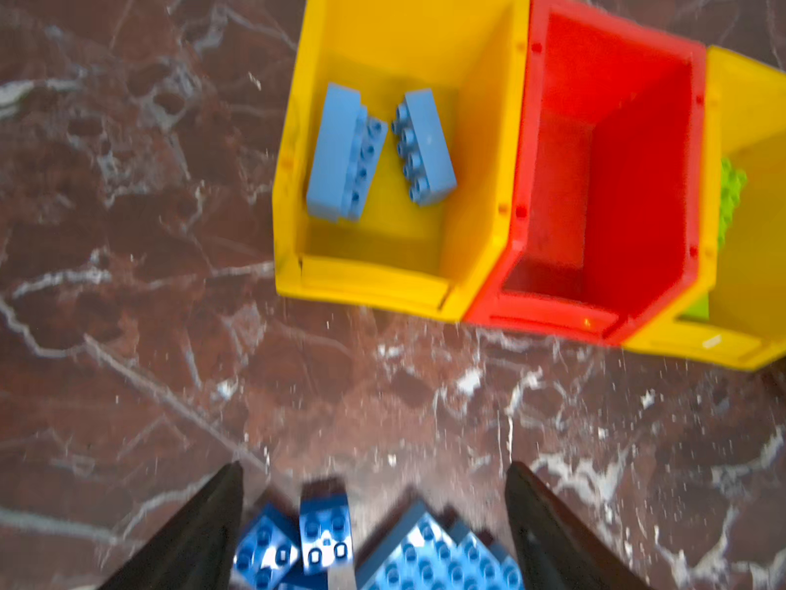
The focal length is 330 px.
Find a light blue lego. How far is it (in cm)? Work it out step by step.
Pixel: (416, 126)
Edges: (399, 154), (445, 141)
Span in pixels = sqrt((445 - 399)^2 + (154 - 141)^2) = 48 px
Physical span ≈ 3.4 cm
Distance = focal length * physical span / span in pixels = 330 * 3.4 / 48 = 23.4 cm
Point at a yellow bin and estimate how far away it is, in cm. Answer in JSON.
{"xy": [412, 260], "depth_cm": 24.6}
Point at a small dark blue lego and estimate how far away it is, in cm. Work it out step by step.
Pixel: (324, 514)
Edges: (301, 537), (351, 532)
Span in pixels = sqrt((351 - 301)^2 + (537 - 532)^2) = 50 px
Physical span ≈ 3.1 cm
Distance = focal length * physical span / span in pixels = 330 * 3.1 / 50 = 20.5 cm
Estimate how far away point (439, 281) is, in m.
0.203
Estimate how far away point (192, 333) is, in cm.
22.1
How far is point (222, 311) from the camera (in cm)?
22.5
